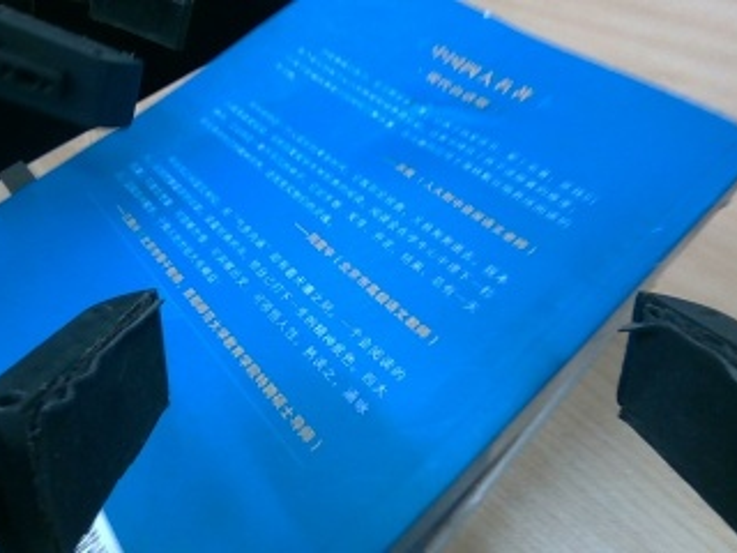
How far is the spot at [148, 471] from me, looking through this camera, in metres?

0.115 m

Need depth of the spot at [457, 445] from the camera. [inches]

4.6 in

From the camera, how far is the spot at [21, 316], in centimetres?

14.6 cm

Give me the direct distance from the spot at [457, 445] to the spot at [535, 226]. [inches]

2.6 in

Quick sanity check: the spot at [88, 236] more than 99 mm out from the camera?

Yep

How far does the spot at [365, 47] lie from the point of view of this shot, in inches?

7.5 in

